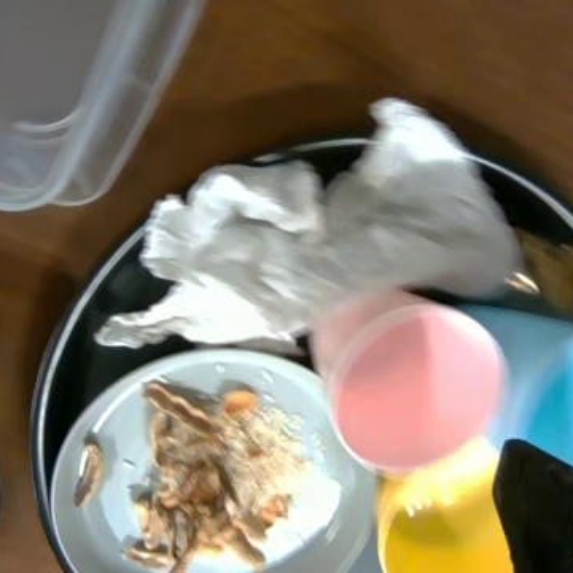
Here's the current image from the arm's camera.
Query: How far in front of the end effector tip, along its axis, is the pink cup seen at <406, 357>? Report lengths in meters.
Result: Close to 0.111 meters.
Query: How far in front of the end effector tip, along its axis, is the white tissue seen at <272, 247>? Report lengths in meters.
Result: Close to 0.162 meters.
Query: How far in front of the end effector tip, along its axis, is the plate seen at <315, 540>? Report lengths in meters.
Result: Close to 0.150 meters.
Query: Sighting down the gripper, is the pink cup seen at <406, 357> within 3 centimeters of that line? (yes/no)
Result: No
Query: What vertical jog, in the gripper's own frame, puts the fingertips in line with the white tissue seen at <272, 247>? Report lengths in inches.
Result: It's 0.8 inches down.
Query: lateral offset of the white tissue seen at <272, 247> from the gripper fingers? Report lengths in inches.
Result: 0.4 inches right or so.
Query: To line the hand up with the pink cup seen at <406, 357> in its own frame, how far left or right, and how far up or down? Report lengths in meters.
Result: Move the gripper 0.065 meters right and 0.050 meters down.
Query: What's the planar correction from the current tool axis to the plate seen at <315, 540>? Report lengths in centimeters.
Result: The alignment correction needed for the plate seen at <315, 540> in the end effector's frame is 4.0 centimeters right and 21.4 centimeters down.
